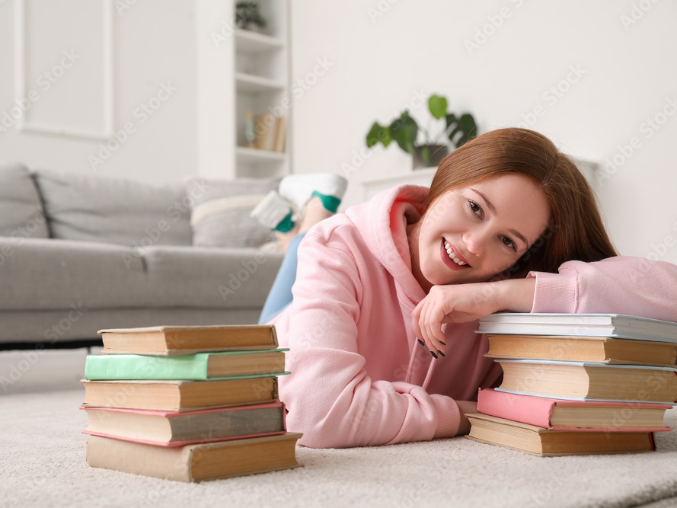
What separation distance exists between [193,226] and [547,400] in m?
2.51

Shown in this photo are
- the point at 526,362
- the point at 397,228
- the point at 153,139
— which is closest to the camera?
the point at 526,362

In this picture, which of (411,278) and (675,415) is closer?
(411,278)

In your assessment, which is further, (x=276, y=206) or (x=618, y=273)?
(x=276, y=206)

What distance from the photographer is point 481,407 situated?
112cm

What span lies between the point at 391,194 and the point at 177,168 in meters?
3.75

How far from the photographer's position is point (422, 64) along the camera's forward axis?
164 inches

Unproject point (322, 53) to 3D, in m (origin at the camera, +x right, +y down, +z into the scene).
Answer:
(-0.12, -1.46, 4.85)

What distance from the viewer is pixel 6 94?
391 centimetres

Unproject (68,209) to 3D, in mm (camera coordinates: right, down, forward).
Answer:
(-1224, -201, 3009)

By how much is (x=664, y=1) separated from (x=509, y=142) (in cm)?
245

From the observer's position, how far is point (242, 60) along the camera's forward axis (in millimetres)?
5088

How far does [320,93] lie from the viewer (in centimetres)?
485

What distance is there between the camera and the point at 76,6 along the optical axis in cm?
418

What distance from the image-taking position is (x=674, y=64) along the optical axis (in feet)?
9.86

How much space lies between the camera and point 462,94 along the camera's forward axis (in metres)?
3.92

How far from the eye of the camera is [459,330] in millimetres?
1221

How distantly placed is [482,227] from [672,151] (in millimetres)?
2361

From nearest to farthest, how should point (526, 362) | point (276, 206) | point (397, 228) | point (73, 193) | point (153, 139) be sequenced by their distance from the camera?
1. point (526, 362)
2. point (397, 228)
3. point (276, 206)
4. point (73, 193)
5. point (153, 139)

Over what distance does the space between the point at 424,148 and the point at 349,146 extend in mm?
904

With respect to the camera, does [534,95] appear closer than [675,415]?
No

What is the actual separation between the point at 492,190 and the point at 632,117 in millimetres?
2419

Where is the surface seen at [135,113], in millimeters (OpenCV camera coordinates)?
(-1363, -943, 4465)
